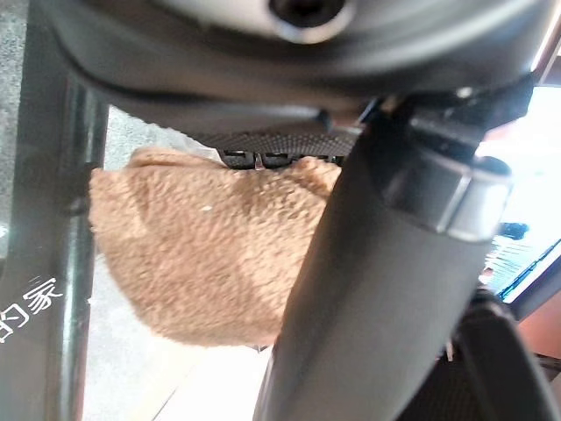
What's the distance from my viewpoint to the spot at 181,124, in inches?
2.6 in.
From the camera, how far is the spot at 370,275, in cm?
6.5 cm.
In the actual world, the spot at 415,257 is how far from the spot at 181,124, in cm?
6.5 cm.
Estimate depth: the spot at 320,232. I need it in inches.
3.0 in.
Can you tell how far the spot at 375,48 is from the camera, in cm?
4.6 cm.
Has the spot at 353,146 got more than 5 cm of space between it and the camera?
Yes.
